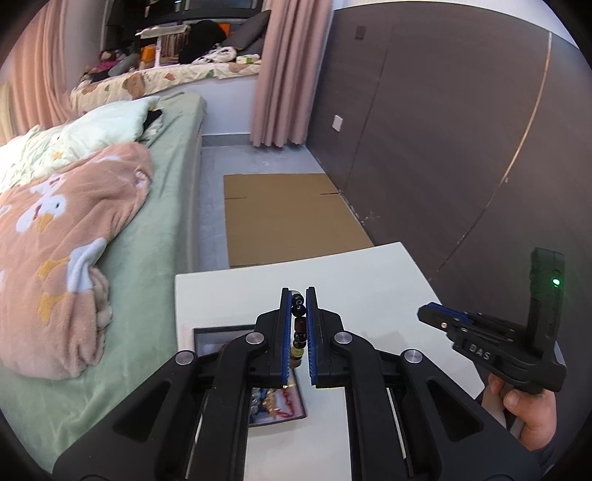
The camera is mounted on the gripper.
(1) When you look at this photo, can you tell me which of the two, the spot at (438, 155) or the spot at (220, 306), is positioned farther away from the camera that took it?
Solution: The spot at (438, 155)
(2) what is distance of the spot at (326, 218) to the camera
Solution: 1192mm
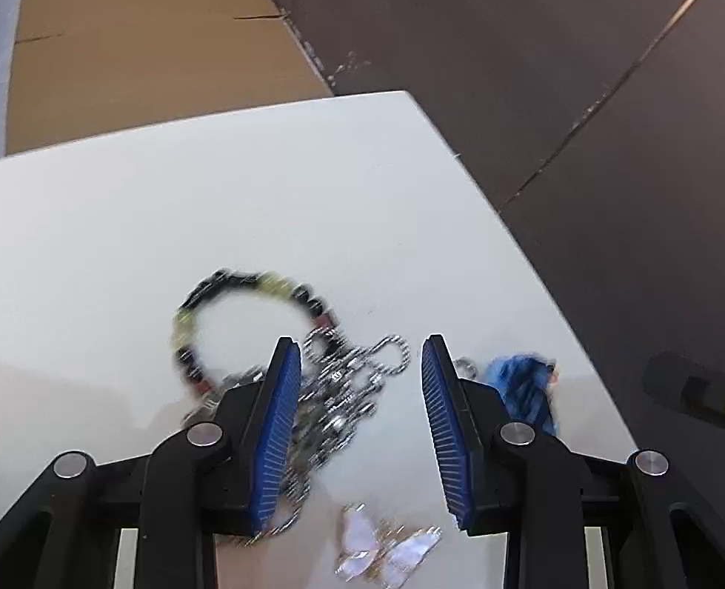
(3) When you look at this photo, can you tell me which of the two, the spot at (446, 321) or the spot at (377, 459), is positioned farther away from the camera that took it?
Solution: The spot at (446, 321)
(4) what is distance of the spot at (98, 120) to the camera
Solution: 681mm
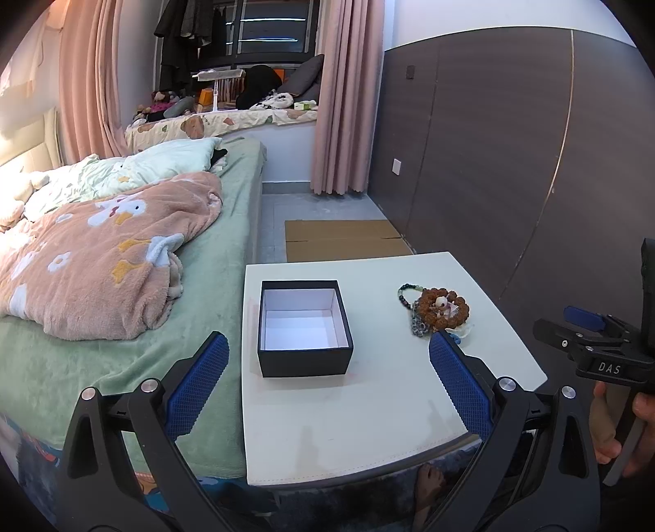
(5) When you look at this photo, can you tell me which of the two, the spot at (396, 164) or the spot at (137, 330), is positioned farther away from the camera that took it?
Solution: The spot at (396, 164)
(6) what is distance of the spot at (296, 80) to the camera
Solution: 1659mm
